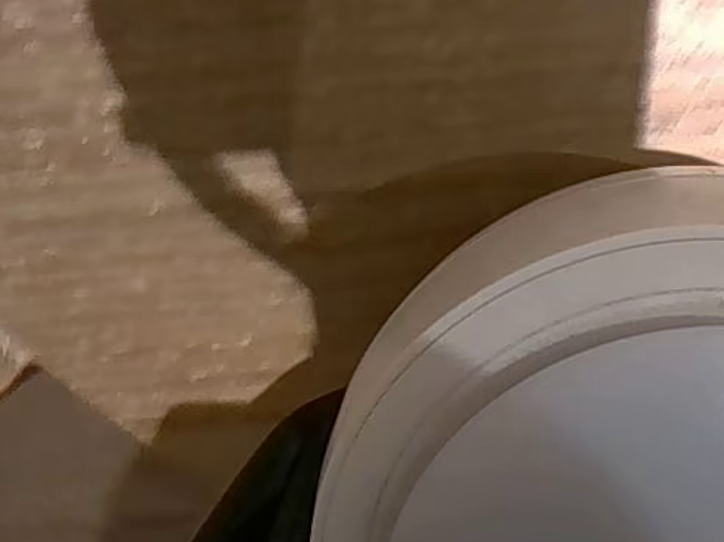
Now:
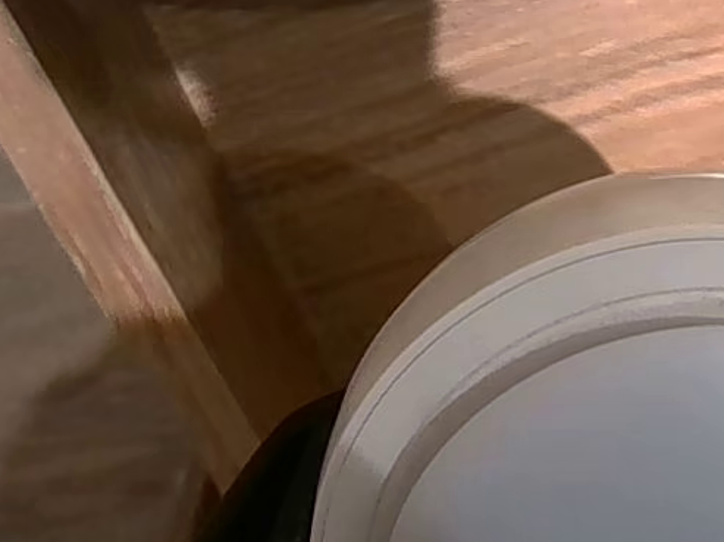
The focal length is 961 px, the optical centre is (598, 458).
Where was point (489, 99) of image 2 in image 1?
out of view
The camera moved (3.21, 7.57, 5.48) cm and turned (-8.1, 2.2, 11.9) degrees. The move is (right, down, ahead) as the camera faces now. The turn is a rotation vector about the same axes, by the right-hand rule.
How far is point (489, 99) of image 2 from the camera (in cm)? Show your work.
In image 1: out of view, so can't triangulate
Estimated depth ≈ 22.6 cm
